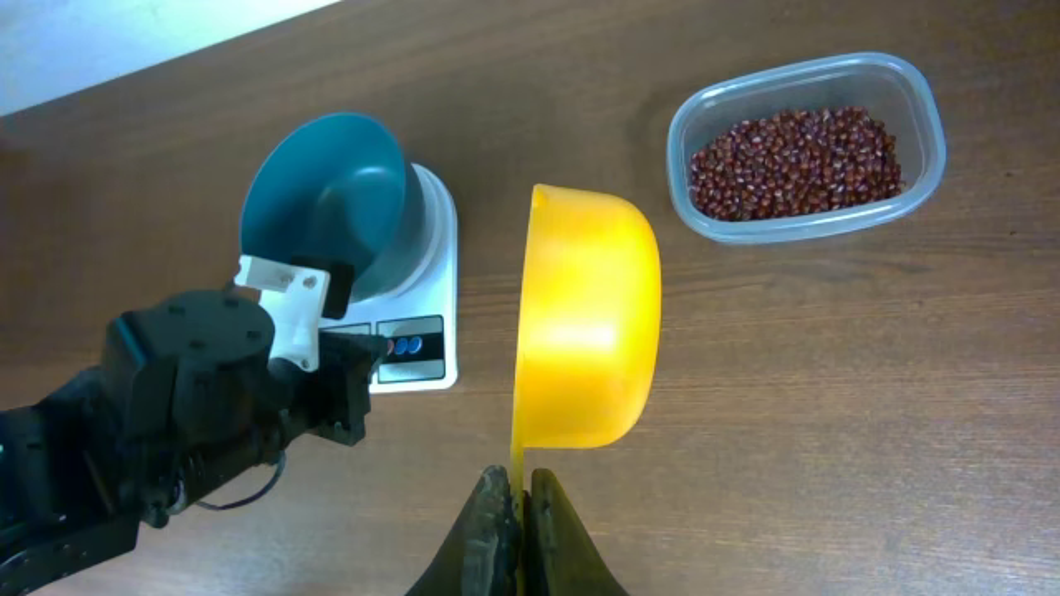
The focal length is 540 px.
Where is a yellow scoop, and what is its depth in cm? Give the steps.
Pixel: (590, 270)
Edge pixels: (579, 447), (600, 193)
Size in the image = √((600 − 579)² + (447 − 193)²) = 255 px
True size ≈ 5.2 cm
Depth = focal length × true size / size in the image = 540 × 5.2 / 255 = 11.0 cm
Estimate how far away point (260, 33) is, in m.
0.697
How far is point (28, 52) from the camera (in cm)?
73.5
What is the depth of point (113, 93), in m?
0.780
